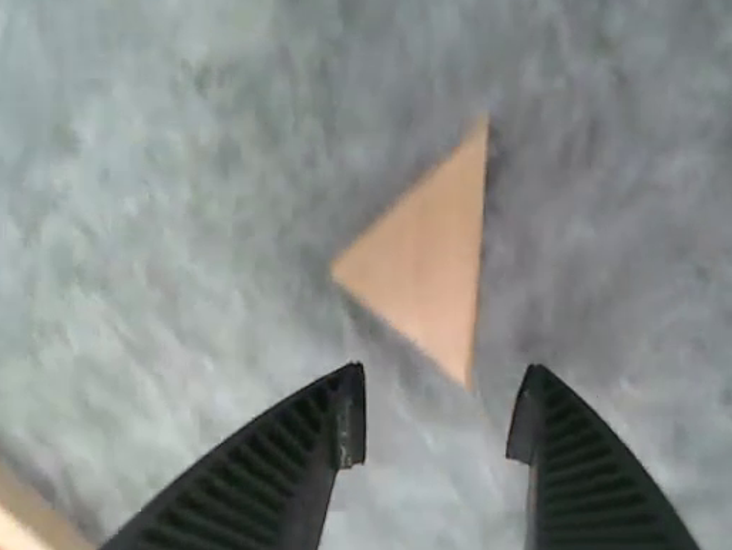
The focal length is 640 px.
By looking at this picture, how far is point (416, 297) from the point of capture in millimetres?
119

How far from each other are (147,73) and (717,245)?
0.100 m

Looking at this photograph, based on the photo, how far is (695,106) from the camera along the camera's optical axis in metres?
0.101

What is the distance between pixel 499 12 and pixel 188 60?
0.163 feet

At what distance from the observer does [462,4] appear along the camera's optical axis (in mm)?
98

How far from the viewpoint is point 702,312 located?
0.115 metres

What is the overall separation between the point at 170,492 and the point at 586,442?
6.2 cm

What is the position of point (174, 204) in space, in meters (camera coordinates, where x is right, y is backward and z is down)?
(-0.034, -0.117, -0.013)

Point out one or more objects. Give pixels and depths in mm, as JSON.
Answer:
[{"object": "tan-pink triangle", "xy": [429, 272], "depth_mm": 116}]

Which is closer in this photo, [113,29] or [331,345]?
[113,29]

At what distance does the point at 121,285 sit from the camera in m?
0.125

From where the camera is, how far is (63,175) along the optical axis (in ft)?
0.382

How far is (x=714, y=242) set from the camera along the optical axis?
11.0 cm

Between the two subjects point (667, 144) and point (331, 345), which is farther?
point (331, 345)

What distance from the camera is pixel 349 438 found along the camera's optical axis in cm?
11.3

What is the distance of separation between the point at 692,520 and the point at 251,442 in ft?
0.319

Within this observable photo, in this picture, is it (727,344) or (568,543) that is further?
(727,344)

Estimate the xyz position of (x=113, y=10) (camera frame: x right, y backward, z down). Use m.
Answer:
(-0.040, -0.104, -0.042)
